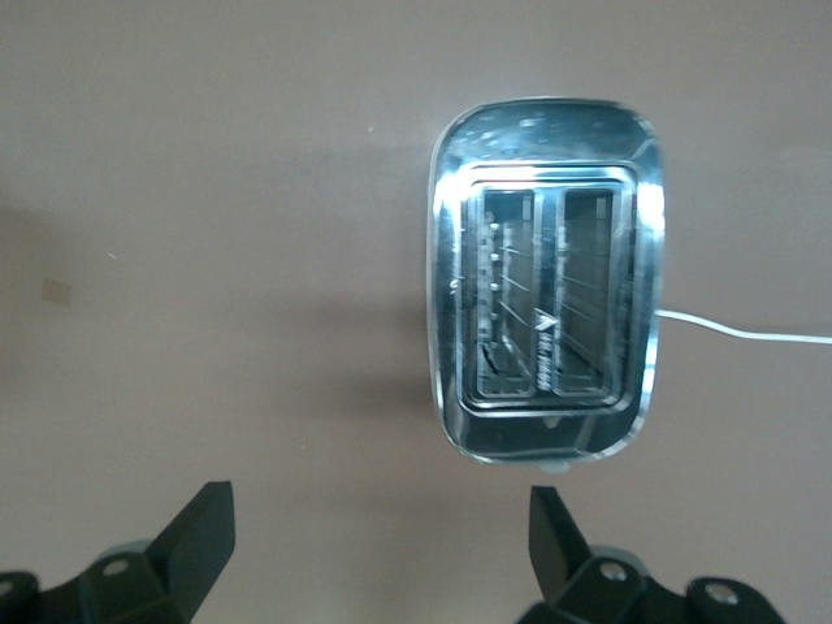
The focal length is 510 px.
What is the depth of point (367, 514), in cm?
56.7
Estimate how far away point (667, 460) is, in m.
0.562
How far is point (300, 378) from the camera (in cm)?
53.9
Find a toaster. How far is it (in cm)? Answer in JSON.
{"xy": [546, 280], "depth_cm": 34.0}
